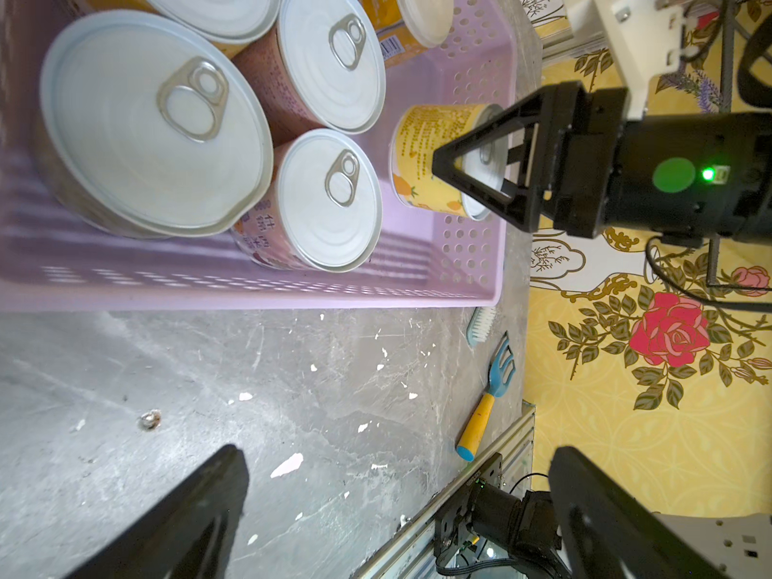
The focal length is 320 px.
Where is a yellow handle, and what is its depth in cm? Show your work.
Pixel: (466, 449)
Edges: (462, 458), (491, 394)
Size in pixels = sqrt((491 - 462)^2 + (458 - 394)^2) = 70 px
Actual size: about 10.2 cm
Depth = focal length * actual size / size in pixels = 320 * 10.2 / 70 = 46.6 cm
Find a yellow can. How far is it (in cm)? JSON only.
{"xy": [431, 125], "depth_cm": 22.5}
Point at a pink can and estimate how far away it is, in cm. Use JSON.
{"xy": [312, 226], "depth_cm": 17.6}
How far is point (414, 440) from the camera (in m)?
0.373
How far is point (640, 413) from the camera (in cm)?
61.5
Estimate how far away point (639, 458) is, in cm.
61.6
